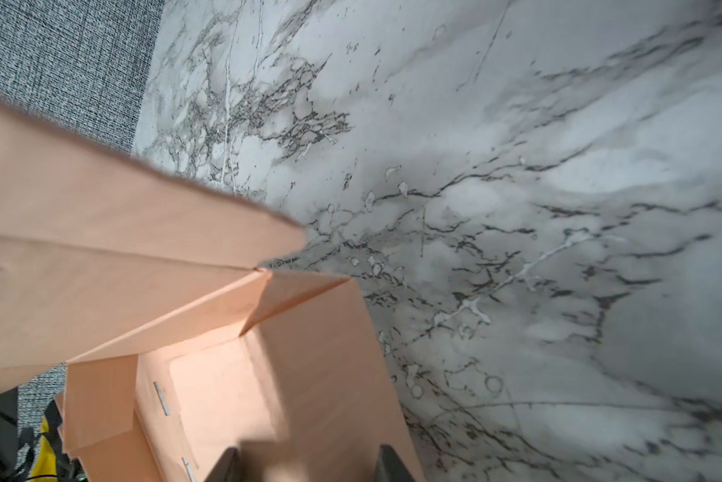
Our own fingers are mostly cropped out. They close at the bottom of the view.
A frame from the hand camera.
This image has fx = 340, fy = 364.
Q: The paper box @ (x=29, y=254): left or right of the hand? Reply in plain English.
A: Aligning the TCP with the paper box @ (x=29, y=254) requires a shift to the left.
